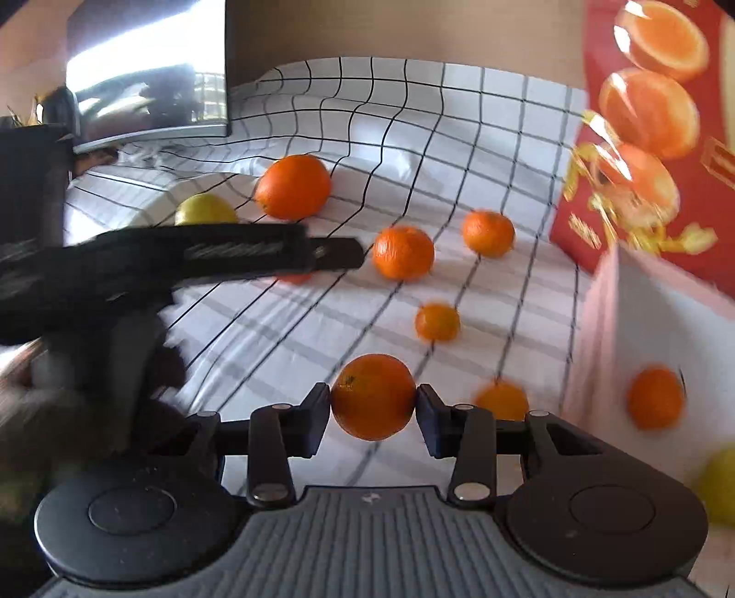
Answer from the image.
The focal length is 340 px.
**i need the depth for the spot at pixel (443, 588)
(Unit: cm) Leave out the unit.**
3.5

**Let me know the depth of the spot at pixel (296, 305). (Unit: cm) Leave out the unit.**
26.1

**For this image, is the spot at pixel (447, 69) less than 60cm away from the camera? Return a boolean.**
True

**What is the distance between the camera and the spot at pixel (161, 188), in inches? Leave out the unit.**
13.7

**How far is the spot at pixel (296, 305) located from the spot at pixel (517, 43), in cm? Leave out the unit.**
34.2

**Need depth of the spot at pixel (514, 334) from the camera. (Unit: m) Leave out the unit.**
0.234

